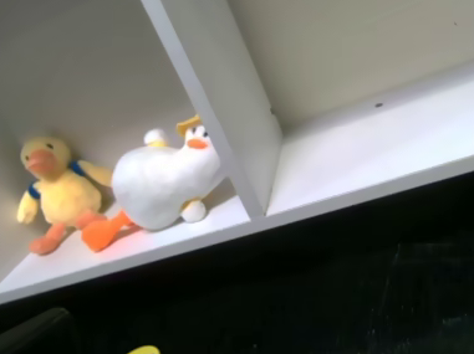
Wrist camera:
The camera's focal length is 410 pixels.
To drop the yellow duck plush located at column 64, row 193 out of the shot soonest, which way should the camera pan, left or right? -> right
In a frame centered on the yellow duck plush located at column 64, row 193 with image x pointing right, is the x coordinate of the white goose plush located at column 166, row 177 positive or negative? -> positive
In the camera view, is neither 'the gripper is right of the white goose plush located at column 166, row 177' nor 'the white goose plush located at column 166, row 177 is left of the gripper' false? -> yes
